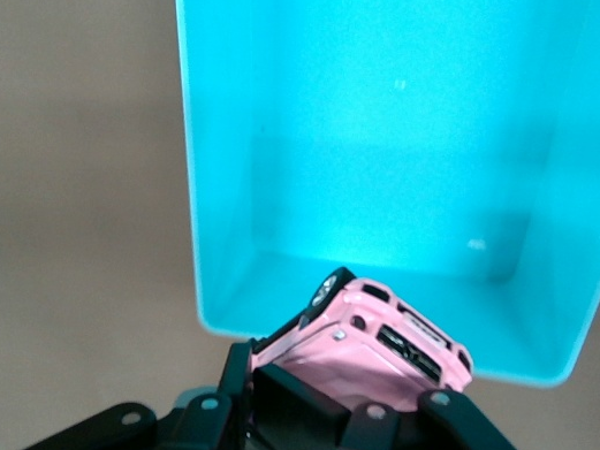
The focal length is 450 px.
Tell me which of the turquoise bin @ <196, 161> and the pink jeep toy @ <379, 349> is more distant from the lens.
That's the turquoise bin.
Which sits in front relative to the camera, the spot at <340, 252> or the spot at <103, 289>?
Pretty sure it's the spot at <340, 252>.
Tell me if the spot at <0, 359> is farther away than the spot at <528, 359>.
Yes.
Work out how far the spot at <5, 38> is from the camera's viewpoint. (Unit: cm)
35.2 centimetres or so.
Camera-to-spot at <92, 2> range? (Unit: cm)
Around 32.7 centimetres.
